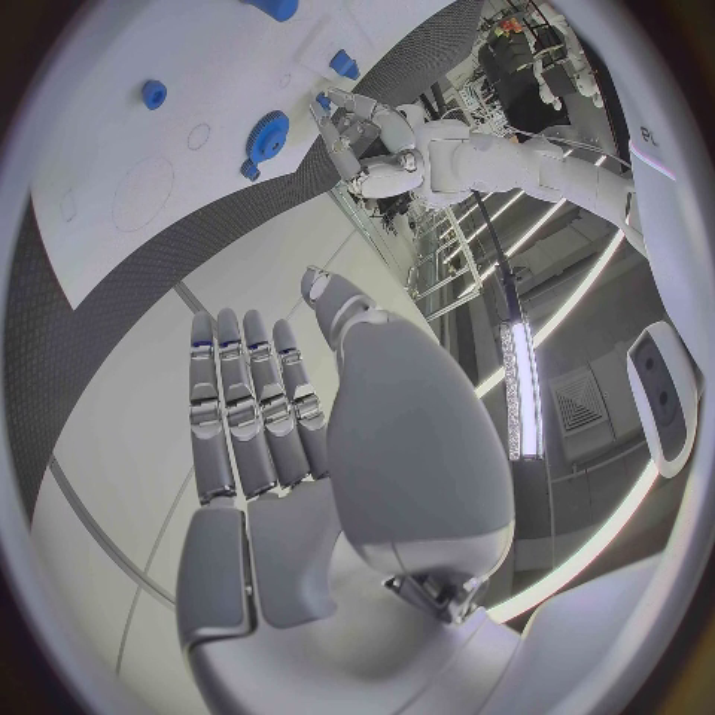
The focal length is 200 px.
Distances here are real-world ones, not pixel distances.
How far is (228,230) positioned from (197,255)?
7.1 centimetres

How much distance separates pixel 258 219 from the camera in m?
0.377

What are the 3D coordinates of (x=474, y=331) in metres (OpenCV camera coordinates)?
(1.496, -0.248, 2.159)

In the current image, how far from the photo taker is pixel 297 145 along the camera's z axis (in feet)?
0.820

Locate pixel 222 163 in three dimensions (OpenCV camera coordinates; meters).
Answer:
(-0.142, -0.172, 0.155)

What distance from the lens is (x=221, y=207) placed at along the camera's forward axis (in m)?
0.224

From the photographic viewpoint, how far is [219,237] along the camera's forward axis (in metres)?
0.285

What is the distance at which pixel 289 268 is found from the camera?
36.59 inches

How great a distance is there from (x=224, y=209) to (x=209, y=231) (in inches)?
1.44

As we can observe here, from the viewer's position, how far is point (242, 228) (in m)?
0.342

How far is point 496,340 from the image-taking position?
1.968m

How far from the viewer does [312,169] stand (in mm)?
380

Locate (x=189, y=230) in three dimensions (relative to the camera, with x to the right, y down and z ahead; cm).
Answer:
(-21.2, -13.4, 19.4)

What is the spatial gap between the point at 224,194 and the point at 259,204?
0.138 m

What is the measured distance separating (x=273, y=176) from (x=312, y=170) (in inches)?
6.08

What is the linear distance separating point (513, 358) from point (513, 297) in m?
0.176

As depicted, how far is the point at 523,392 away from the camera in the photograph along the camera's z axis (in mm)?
472
